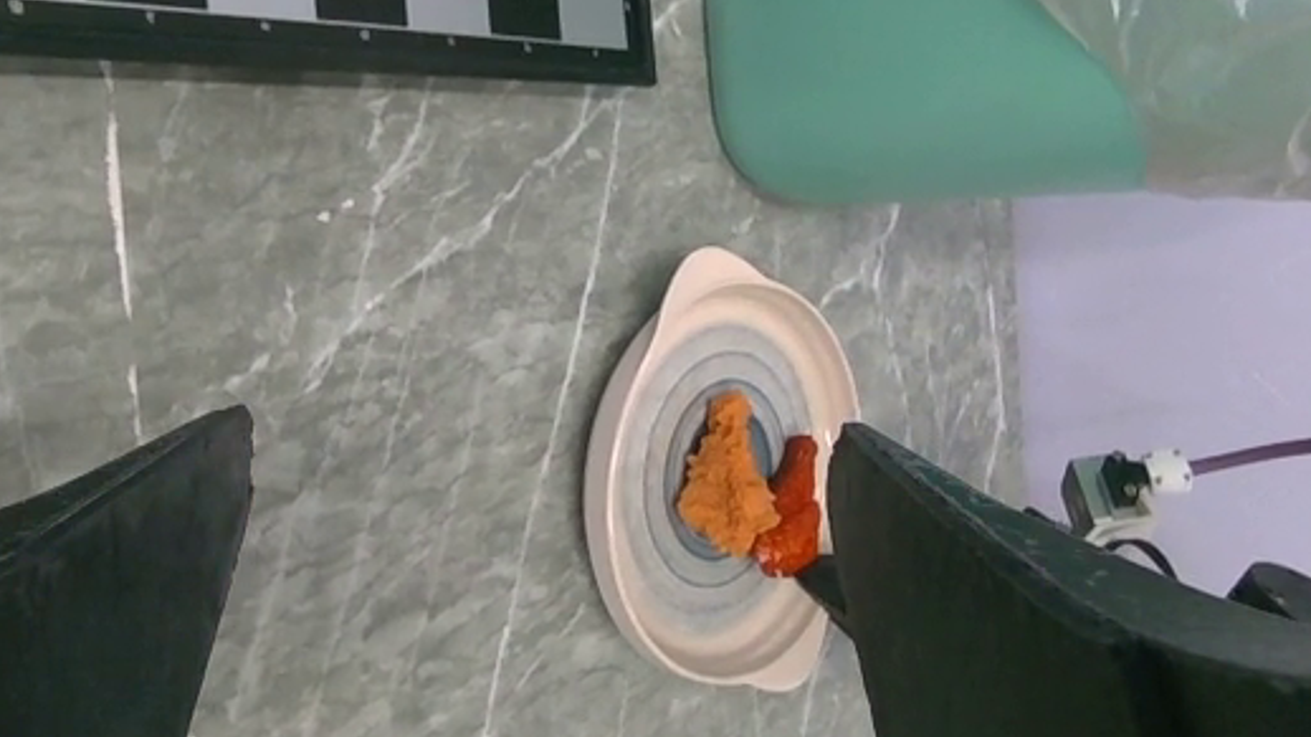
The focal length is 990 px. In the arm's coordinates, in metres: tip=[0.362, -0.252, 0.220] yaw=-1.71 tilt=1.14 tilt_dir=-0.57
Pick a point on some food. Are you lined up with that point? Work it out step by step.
Food: pixel (722, 502)
Spot straight below the gripper: (102, 416)
Error right in the image: about 0.250 m
Error up in the image: about -0.036 m
Image right, in the arm's axes = (cos(yaw), sin(yaw)) = (cos(-1.71), sin(-1.71)) = (-0.139, -0.990)
Image up, in the arm's axes = (-sin(yaw), cos(yaw)) = (0.990, -0.139)
Move = error right * image right + error up * image up = 0.250 * (-0.139, -0.990) + (-0.036) * (0.990, -0.139) = (-0.070, -0.242) m
Target = tip + move = (0.362, -0.252) + (-0.070, -0.242) = (0.292, -0.494) m
Distance to move = sqrt((-0.070)^2 + (-0.242)^2) = 0.252 m
Lined up (within 0.02 m)? 0.252 >= 0.02, so no
